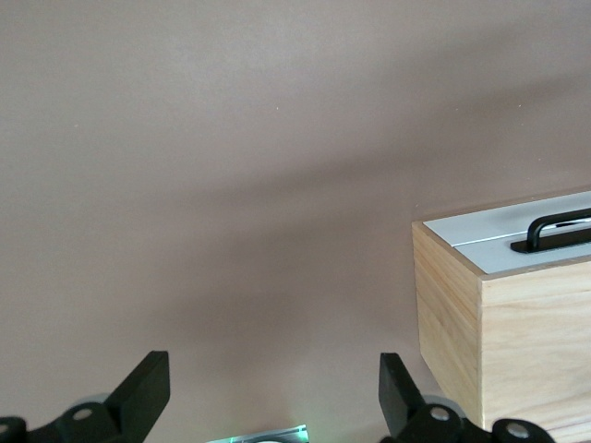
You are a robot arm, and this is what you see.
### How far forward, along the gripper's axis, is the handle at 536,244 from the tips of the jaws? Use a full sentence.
The fingertips would draw even with the handle at 536,244 after a forward move of 242 millimeters.

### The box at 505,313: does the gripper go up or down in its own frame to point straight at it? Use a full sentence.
In gripper coordinates, the vertical direction toward the box at 505,313 is down.

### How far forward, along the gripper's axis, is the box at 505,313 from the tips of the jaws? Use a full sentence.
The fingertips would draw even with the box at 505,313 after a forward move of 206 millimeters.

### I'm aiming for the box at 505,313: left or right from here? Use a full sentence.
To bring the tool in line with the box at 505,313, nudge it right.

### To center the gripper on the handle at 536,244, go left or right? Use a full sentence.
Relative to the end effector, the handle at 536,244 falls on the right.

